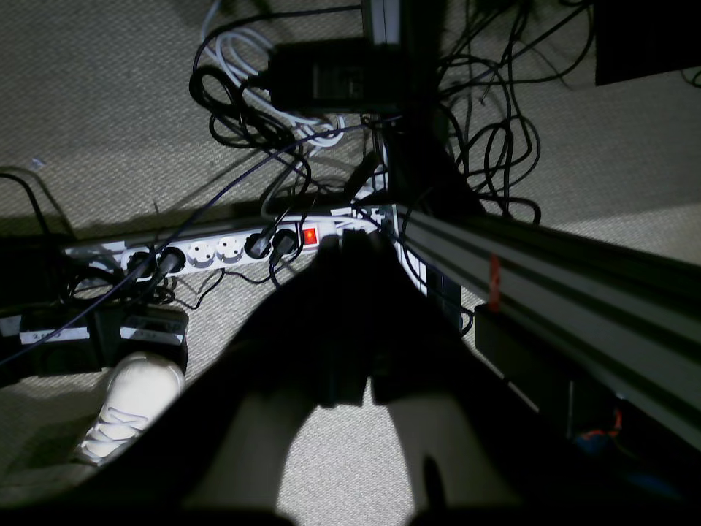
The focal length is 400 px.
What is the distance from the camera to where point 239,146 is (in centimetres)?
59.7

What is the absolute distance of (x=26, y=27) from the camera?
534 mm

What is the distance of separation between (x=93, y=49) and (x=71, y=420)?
611 mm

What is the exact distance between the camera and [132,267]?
1.808ft

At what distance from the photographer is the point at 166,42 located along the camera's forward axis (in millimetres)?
557

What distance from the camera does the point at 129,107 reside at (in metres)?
0.574

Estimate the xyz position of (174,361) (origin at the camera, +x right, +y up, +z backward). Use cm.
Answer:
(-28.6, -16.1, -64.3)

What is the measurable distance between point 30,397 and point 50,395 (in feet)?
0.113

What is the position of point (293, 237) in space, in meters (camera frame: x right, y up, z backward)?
(-0.083, 0.037, -0.578)

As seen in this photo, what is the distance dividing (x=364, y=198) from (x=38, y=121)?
483 mm

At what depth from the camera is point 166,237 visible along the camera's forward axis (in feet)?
1.918

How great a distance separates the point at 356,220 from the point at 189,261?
248 millimetres

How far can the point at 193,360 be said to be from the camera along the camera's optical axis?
0.717 metres

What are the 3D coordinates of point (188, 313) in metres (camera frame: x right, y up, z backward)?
(-0.281, -0.087, -0.684)

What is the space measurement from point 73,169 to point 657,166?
1.011 meters

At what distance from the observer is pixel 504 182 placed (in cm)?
71.8

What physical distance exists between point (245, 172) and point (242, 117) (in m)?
0.080

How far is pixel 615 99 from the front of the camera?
0.703m
